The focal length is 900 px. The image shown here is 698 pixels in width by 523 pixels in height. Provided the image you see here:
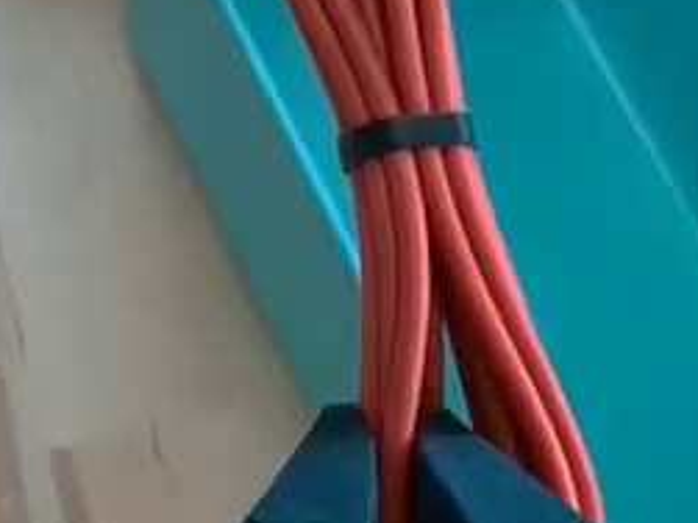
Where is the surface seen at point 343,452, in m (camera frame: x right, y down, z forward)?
(-0.001, 0.019, 0.089)

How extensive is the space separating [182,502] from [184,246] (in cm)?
6.4

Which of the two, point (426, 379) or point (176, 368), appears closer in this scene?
point (426, 379)

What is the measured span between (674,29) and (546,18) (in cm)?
3.9

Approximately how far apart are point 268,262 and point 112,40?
3.17 inches

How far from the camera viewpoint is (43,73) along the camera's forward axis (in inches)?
8.99

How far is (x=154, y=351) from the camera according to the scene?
21.8cm

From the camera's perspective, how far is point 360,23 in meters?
0.101

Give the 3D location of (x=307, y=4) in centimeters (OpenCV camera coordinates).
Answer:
(-0.5, -2.9, 10.2)

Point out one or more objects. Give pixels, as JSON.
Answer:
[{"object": "coiled red-orange USB cable", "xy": [385, 107]}]

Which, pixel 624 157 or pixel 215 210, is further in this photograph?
pixel 624 157

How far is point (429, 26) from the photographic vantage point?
102 millimetres

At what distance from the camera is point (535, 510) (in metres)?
0.077

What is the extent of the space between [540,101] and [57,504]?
187mm

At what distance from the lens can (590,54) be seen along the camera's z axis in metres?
0.302

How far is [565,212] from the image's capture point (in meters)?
0.280

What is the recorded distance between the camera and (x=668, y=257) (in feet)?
0.959

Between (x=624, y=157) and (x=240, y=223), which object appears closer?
(x=240, y=223)
